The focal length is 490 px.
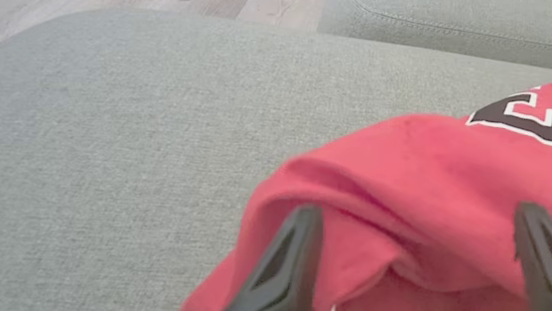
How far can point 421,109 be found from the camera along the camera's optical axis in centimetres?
31.0

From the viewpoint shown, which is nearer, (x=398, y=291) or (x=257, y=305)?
(x=257, y=305)

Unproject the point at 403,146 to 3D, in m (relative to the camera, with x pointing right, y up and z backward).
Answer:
(0.041, 0.003, -0.156)

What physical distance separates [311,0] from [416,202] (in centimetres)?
146.1

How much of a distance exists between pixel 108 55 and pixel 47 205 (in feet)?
0.508

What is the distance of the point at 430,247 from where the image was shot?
13.8 centimetres

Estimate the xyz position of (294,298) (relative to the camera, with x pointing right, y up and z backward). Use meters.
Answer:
(0.003, -0.024, -0.081)

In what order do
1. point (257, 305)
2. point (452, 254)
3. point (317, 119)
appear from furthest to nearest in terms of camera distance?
1. point (317, 119)
2. point (452, 254)
3. point (257, 305)

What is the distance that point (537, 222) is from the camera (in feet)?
0.279

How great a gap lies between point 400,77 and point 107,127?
0.192m

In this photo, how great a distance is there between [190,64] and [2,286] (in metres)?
0.190

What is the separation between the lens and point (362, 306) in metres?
0.153

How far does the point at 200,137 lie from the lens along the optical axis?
0.283 metres

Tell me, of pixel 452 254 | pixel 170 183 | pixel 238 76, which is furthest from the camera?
pixel 238 76

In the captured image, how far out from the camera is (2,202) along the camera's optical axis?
250 millimetres

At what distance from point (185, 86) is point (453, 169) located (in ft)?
0.711

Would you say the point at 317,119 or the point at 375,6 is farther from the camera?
the point at 375,6

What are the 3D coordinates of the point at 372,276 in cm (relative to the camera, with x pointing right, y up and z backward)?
(2.6, -3.3, -13.1)

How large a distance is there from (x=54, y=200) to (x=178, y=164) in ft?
0.178

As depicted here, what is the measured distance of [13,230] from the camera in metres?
0.236

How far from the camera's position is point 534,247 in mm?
80

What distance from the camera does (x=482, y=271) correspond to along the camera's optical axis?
0.132 metres

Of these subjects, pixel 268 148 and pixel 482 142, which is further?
pixel 268 148
